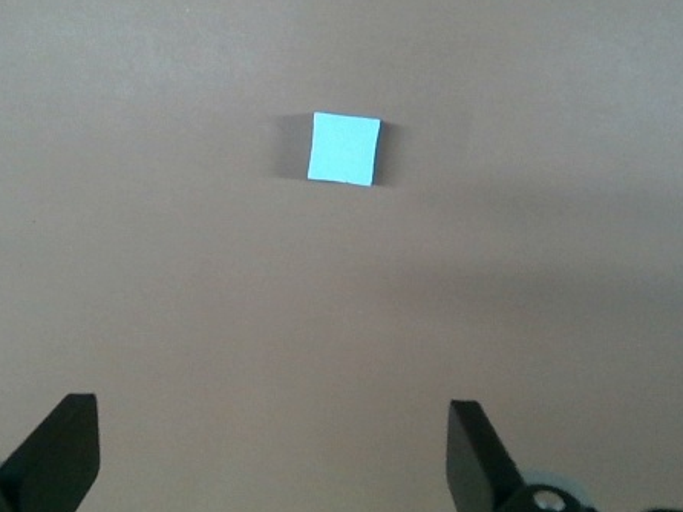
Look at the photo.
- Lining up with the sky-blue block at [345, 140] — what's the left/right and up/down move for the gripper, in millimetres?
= 40 right, then 91 up
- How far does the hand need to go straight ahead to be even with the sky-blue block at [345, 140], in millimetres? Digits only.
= 381
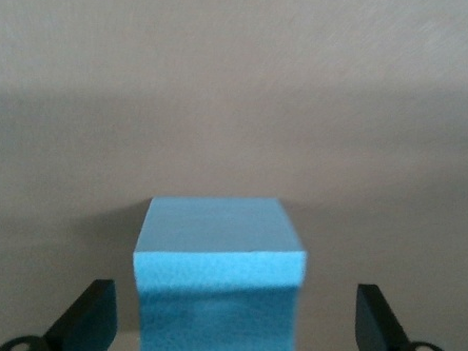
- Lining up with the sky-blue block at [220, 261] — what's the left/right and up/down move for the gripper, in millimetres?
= 3 left, then 29 up
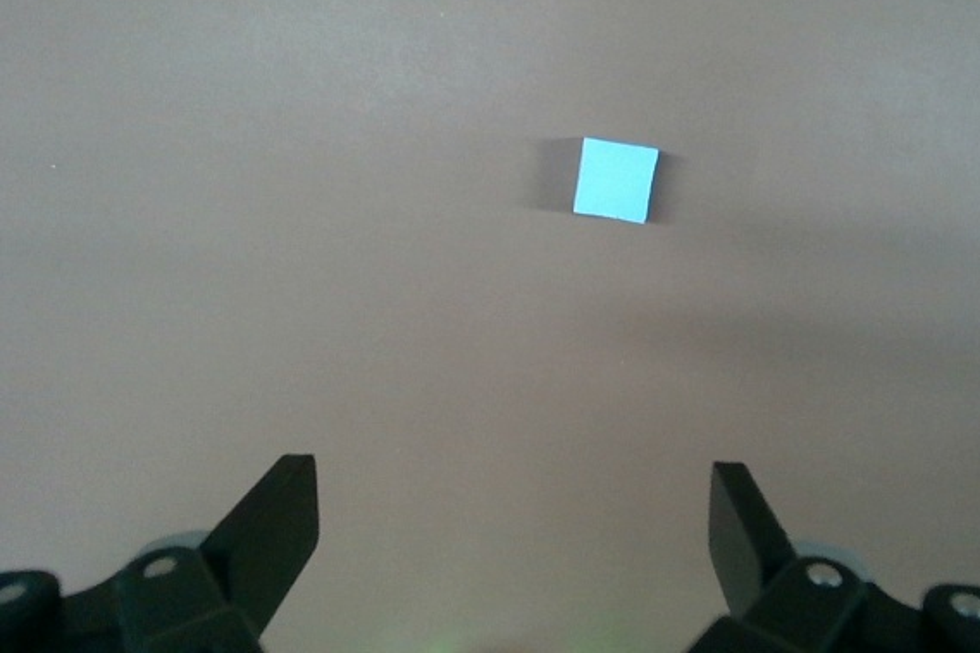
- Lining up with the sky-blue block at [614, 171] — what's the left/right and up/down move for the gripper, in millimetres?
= 55 right, then 90 up
